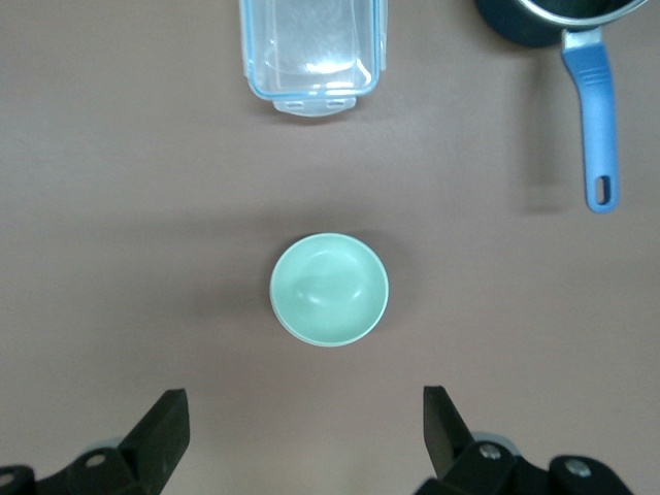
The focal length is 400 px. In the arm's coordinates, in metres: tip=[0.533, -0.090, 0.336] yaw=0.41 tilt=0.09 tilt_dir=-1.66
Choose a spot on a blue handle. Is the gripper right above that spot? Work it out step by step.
Blue handle: pixel (585, 61)
Where the gripper would land: (331, 247)
Offset right in the image ≈ 0.244 m
Offset up in the image ≈ 0.190 m
Image right, in the arm's axes = (cos(yaw), sin(yaw)) = (cos(0.41), sin(0.41)) = (0.917, 0.399)
Image up, in the arm's axes = (-sin(yaw), cos(yaw)) = (-0.399, 0.917)
Move = offset right · image right + offset up · image up = 0.244 · (0.917, 0.399) + 0.190 · (-0.399, 0.917) = (0.148, 0.272) m
New position = tip + move = (0.533, -0.090) + (0.148, 0.272) = (0.681, 0.182) m
Length of the move = √(0.148² + 0.272²) = 0.310 m
Lined up (within 0.02 m)? 0.310 ≥ 0.02, so no
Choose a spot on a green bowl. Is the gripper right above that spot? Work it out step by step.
Green bowl: pixel (328, 281)
Where the gripper would land: (331, 247)
Offset right in the image ≈ -0.005 m
Offset up in the image ≈ -0.045 m
Image right, in the arm's axes = (cos(yaw), sin(yaw)) = (cos(0.41), sin(0.41)) = (0.917, 0.399)
Image up, in the arm's axes = (-sin(yaw), cos(yaw)) = (-0.399, 0.917)
Move = offset right · image right + offset up · image up = -0.005 · (0.917, 0.399) + (-0.045) · (-0.399, 0.917) = (0.013, -0.043) m
New position = tip + move = (0.533, -0.090) + (0.013, -0.043) = (0.546, -0.133) m
Length of the move = √(0.013² + (-0.043)²) = 0.045 m
Lined up (within 0.02 m)? 0.045 ≥ 0.02, so no
